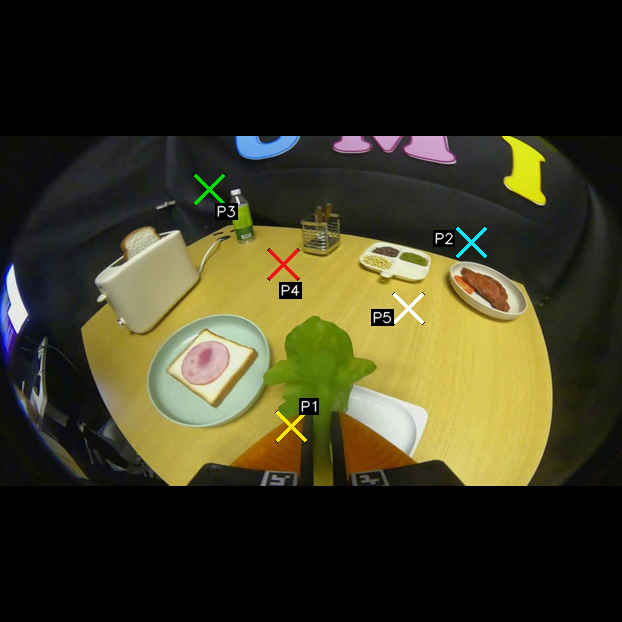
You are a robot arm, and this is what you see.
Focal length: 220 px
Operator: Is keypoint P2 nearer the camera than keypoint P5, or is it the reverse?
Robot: Keypoint P5.
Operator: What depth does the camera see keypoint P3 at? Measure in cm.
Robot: 79.2 centimeters.
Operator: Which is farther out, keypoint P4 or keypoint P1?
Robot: Keypoint P4.
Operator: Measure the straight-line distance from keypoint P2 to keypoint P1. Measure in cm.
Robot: 68.6 centimeters.
